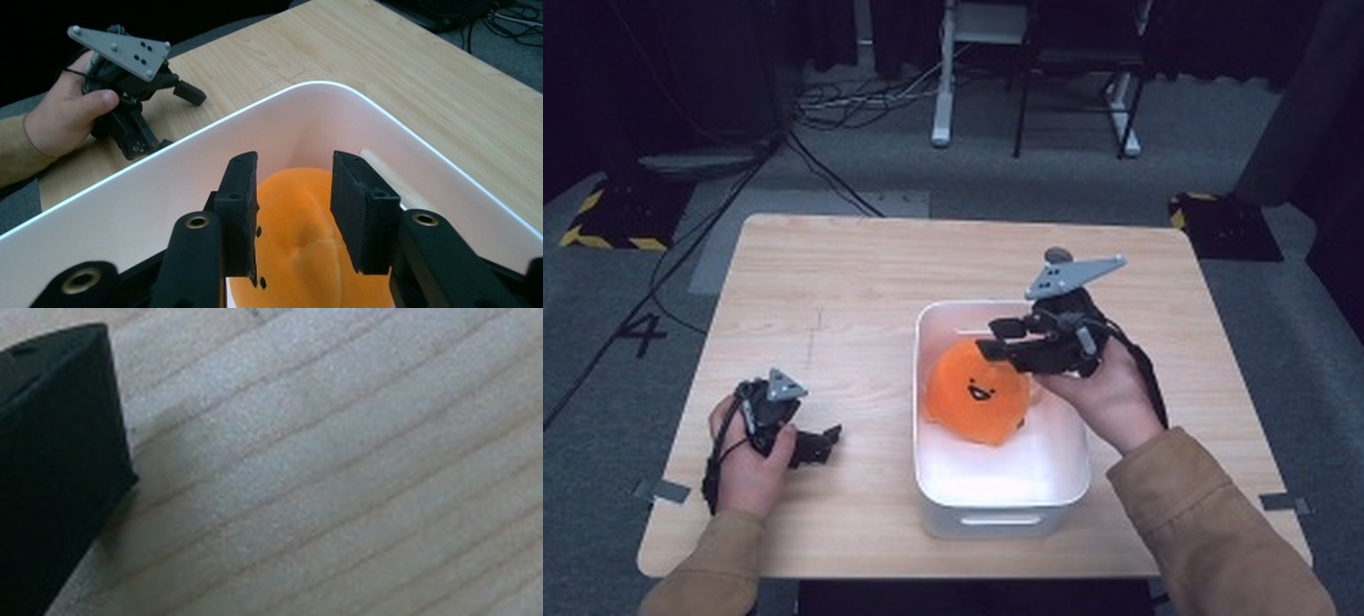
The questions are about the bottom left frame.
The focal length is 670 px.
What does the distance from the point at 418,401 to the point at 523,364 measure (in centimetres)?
1.8

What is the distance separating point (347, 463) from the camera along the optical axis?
103 millimetres

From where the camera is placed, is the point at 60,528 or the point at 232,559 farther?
the point at 232,559

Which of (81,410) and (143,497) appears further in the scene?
(143,497)

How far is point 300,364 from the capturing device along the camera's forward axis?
108 mm

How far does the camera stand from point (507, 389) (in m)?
0.102

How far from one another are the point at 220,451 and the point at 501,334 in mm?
49

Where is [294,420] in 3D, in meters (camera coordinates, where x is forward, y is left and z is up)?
(0.106, -0.004, 0.007)

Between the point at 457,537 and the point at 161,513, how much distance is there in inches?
1.73

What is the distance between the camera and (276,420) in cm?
10.7

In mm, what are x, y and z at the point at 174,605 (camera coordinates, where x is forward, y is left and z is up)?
(102, 13, -20)

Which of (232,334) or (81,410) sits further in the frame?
(232,334)

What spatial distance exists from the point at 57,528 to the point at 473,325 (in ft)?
0.223

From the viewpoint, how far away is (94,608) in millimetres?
104

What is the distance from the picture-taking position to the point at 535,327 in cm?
10.3

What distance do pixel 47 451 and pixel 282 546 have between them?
0.038 meters

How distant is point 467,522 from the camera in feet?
0.320

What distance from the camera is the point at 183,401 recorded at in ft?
0.362

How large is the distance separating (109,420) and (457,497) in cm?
5.0

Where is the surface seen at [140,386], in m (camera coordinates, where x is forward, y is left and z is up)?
(0.112, 0.020, 0.012)

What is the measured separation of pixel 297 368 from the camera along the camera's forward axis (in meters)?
0.108
